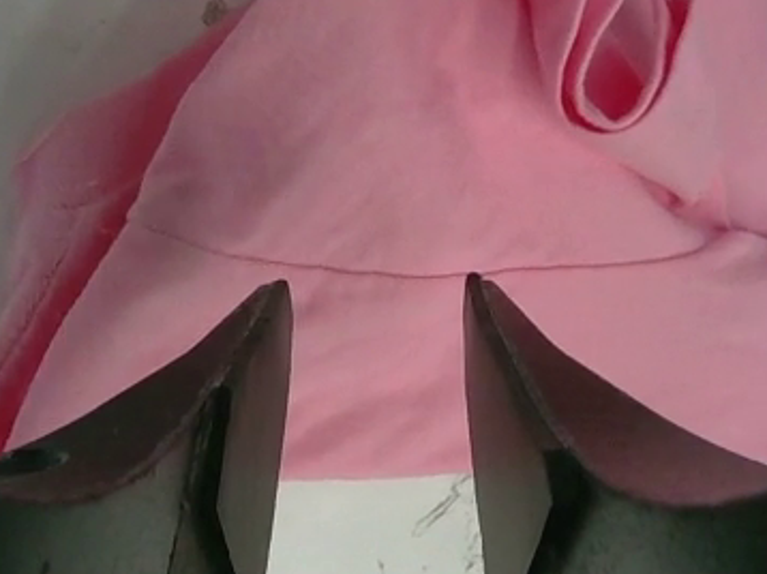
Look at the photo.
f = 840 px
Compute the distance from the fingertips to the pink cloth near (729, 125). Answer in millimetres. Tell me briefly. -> Distance from the fingertips to the pink cloth: 179 mm.
